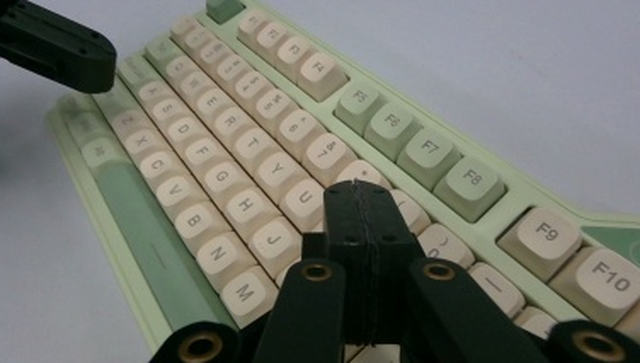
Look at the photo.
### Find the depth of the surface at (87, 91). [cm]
From the lens, the surface at (87, 91) is about 16.5 cm away.

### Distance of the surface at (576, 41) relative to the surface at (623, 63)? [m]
Straight-line distance, the surface at (623, 63) to the surface at (576, 41): 0.027 m.

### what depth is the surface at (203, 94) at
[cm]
Looking through the camera, the surface at (203, 94) is about 18.4 cm away.

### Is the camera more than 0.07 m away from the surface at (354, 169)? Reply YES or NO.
YES

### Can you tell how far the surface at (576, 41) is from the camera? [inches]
The camera sees the surface at (576, 41) at a depth of 8.2 in.

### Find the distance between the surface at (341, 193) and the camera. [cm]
Along the camera's viewing axis, the surface at (341, 193) is 9.6 cm out.

